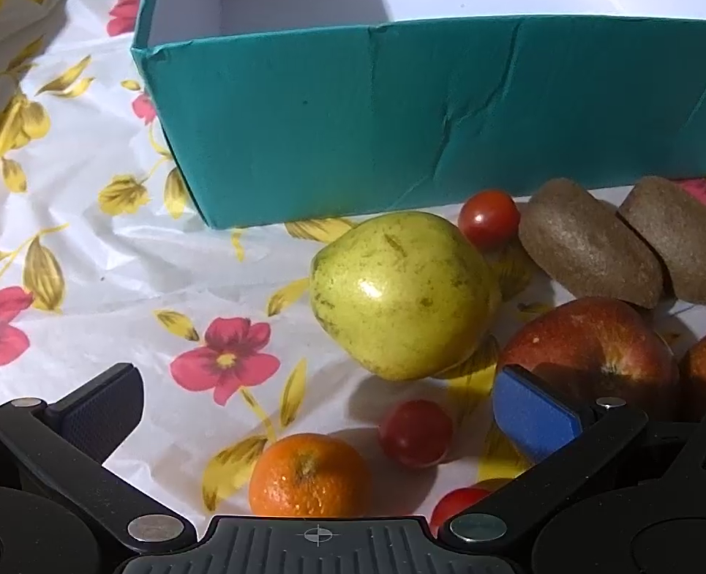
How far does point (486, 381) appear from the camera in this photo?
0.214m

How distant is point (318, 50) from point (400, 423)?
13.0cm

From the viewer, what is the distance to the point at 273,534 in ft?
0.206

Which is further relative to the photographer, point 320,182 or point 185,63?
point 320,182

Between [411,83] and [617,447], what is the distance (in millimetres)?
136

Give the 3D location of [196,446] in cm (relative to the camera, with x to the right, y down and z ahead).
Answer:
(-6.1, 6.4, 20.5)

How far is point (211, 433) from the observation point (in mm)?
208

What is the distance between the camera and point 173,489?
196mm

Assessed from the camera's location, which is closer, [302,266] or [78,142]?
[302,266]

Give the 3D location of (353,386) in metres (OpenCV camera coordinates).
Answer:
(0.001, 0.039, 0.216)

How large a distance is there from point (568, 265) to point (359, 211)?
0.096m

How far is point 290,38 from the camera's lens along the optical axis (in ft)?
0.504

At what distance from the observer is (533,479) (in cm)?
7.5

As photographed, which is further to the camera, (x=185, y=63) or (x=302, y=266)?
(x=302, y=266)

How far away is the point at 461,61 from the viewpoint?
16.8cm

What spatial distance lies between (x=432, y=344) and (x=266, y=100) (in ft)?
0.327

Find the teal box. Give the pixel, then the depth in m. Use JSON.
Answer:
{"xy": [462, 127], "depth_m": 0.200}

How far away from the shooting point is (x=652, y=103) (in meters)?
0.196
